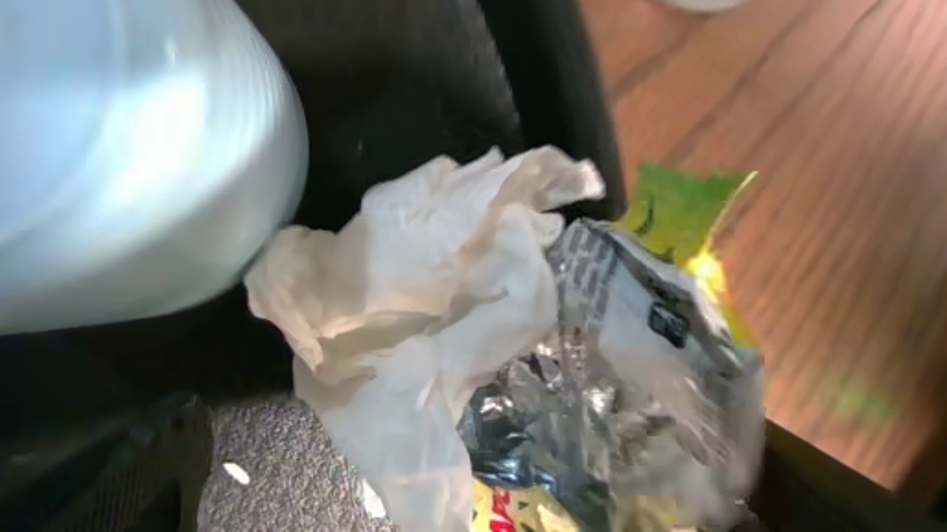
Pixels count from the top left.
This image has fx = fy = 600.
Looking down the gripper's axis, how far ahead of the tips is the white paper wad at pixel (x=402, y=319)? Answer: about 2.6 cm
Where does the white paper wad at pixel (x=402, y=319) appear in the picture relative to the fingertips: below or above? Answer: above
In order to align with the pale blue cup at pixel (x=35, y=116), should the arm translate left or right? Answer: left
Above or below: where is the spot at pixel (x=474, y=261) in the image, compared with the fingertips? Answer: above
